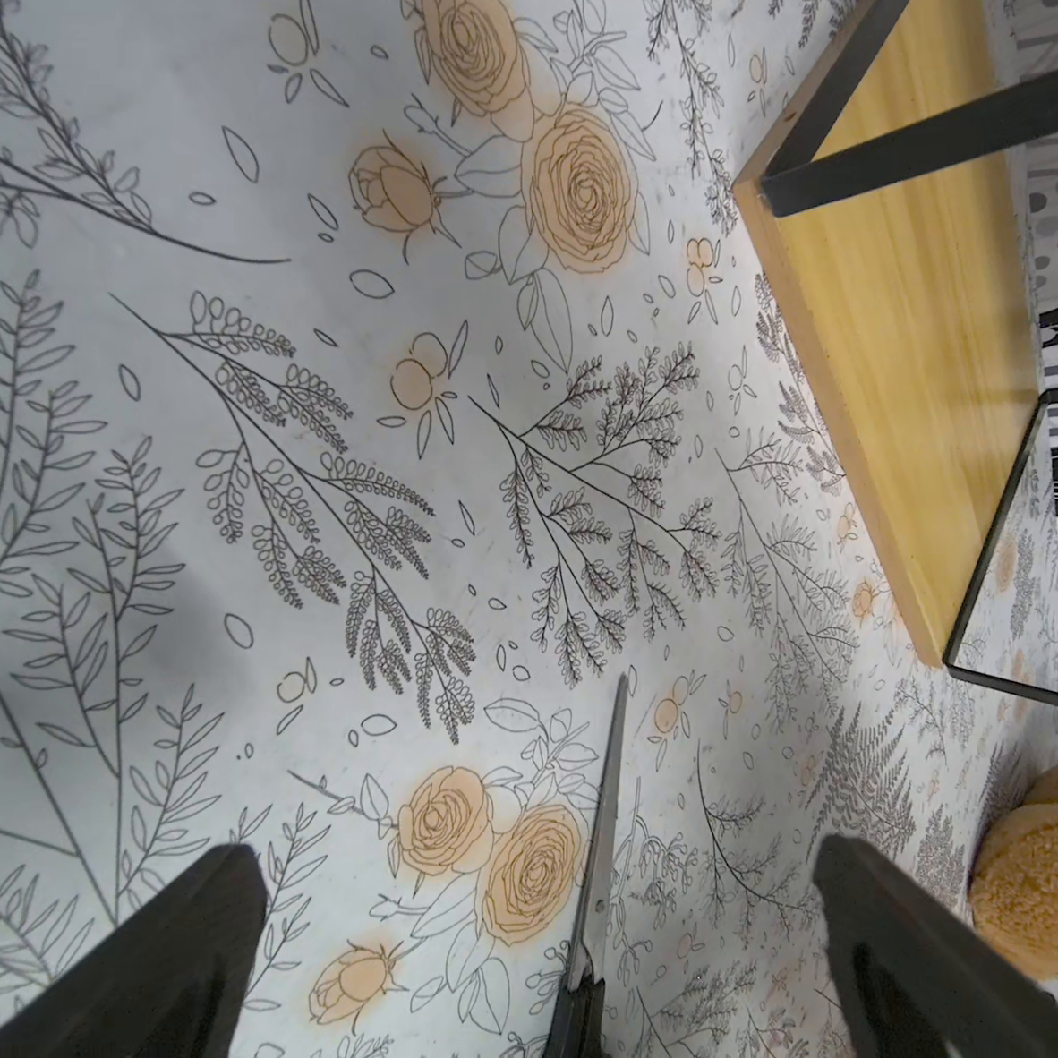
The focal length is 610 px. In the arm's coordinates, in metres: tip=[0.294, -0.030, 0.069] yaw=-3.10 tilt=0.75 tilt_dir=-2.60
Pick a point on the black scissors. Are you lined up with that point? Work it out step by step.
Black scissors: at (573, 1022)
Going straight down, the gripper lands at: (366, 729)
Gap right in the picture ≈ 0.064 m
Gap up in the picture ≈ -0.110 m
Picture right, in the arm's axes = (cos(yaw), sin(yaw)) = (cos(-3.10), sin(-3.10)) = (-0.999, -0.042)
Picture up, in the arm's axes = (-sin(yaw), cos(yaw)) = (0.042, -0.999)
Move = gap right * picture right + gap up * picture up = 0.064 * (-0.999, -0.042) + (-0.110) * (0.042, -0.999) = (-0.069, 0.107) m
Goal = tip + move = (0.294, -0.030) + (-0.069, 0.107) = (0.225, 0.077) m
Length of the move = sqrt((-0.069)^2 + 0.107^2) = 0.127 m
Lined up (within 0.02 m)? 0.127 >= 0.02, so no
